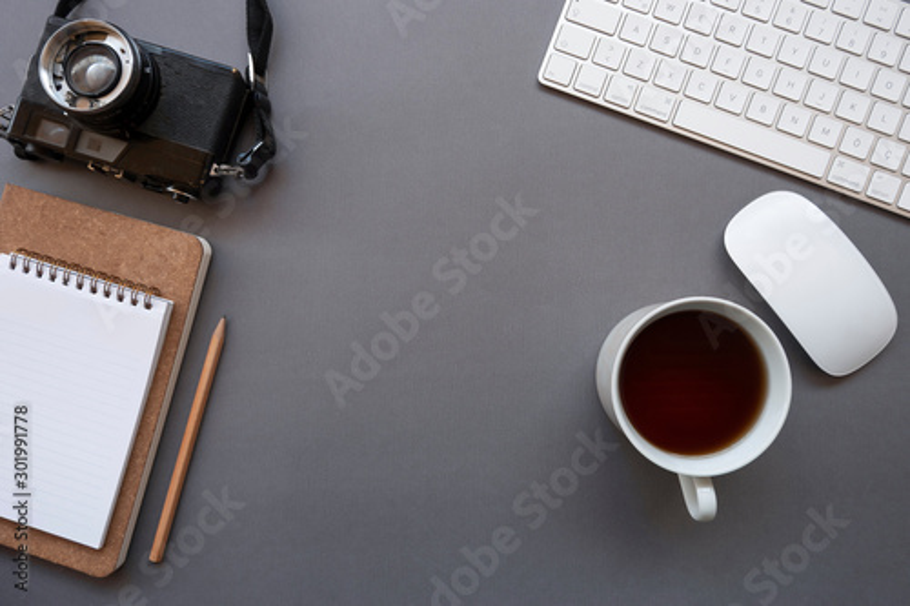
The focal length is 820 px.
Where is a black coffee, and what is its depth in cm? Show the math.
Location: (692, 383)
Edge pixels: (621, 397), (765, 370)
Size in pixels = sqrt((765 - 621)**2 + (397 - 370)**2) = 147 px
Physical size ~ 7.4 cm
Distance from the camera = focal length * physical size / size in pixels = 820 * 7.4 / 147 = 41.3 cm
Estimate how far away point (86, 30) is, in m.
0.406
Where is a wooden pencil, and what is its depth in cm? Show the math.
Location: (188, 443)
Edge pixels: (153, 561), (222, 319)
Size in pixels = sqrt((222 - 153)**2 + (561 - 319)**2) = 252 px
Physical size ~ 13.4 cm
Distance from the camera = focal length * physical size / size in pixels = 820 * 13.4 / 252 = 43.6 cm
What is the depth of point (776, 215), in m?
0.435
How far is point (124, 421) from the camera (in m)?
0.430
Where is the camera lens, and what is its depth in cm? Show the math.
Location: (99, 75)
Edge pixels: (48, 39), (150, 111)
Size in pixels = sqrt((150 - 48)**2 + (111 - 39)**2) = 125 px
Physical size ~ 6.1 cm
Distance from the camera = focal length * physical size / size in pixels = 820 * 6.1 / 125 = 40.0 cm
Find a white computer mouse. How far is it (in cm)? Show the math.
Location: (812, 281)
Edge pixels: (750, 202), (874, 355)
Size in pixels = sqrt((874 - 750)**2 + (355 - 202)**2) = 197 px
Physical size ~ 10.3 cm
Distance from the camera = focal length * physical size / size in pixels = 820 * 10.3 / 197 = 42.9 cm
